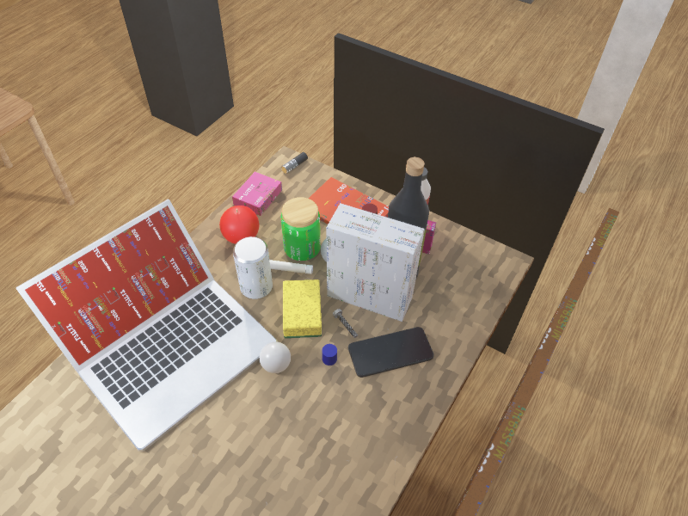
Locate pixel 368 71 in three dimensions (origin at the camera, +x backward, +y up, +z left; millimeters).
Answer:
(-1532, 471, -62)

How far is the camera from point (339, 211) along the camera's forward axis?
3.569 feet

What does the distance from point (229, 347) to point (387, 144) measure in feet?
2.598

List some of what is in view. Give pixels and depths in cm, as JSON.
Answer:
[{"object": "can", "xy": [253, 267], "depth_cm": 113.6}, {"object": "phone", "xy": [390, 352], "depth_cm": 113.7}, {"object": "bolt", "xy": [339, 316], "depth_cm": 118.0}, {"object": "jar", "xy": [301, 229], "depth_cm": 120.1}]

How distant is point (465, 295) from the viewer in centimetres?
123.3

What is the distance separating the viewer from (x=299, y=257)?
49.87 inches

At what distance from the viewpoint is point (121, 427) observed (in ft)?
3.388

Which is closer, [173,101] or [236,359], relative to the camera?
[236,359]

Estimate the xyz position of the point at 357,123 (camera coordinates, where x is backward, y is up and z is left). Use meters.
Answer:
(-1.677, 0.372, -0.037)

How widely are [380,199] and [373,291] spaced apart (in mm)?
321

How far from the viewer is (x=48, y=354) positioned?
1.992m

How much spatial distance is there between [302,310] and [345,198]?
33.9 centimetres

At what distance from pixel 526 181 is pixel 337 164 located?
593 millimetres

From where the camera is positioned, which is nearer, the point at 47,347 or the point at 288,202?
the point at 288,202

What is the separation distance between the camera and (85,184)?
249.3cm

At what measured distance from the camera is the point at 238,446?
102.7 cm

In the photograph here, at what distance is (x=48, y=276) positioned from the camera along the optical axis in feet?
3.438

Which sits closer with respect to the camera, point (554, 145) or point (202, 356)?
point (202, 356)
